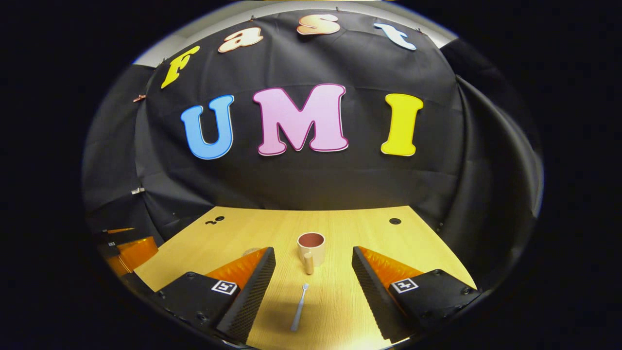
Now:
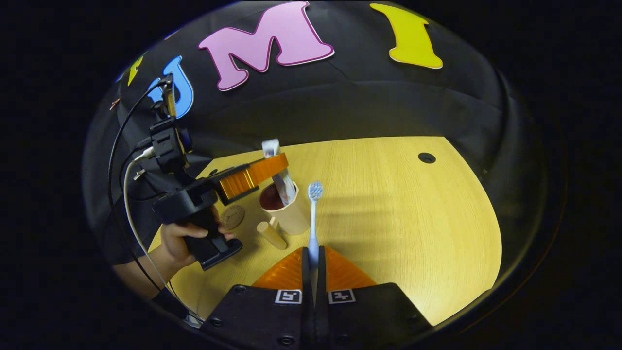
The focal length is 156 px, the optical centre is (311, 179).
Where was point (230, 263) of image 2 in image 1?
hidden
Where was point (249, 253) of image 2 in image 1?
hidden
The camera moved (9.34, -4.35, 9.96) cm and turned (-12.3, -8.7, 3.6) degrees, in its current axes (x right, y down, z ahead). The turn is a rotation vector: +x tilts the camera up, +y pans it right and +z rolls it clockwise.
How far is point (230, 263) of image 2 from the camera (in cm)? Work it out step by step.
Same point in image 1: hidden, so can't triangulate
Depth by eye ≈ 25.9 cm
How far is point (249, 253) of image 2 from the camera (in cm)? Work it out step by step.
Same point in image 1: hidden, so can't triangulate
Depth by eye ≈ 27.5 cm
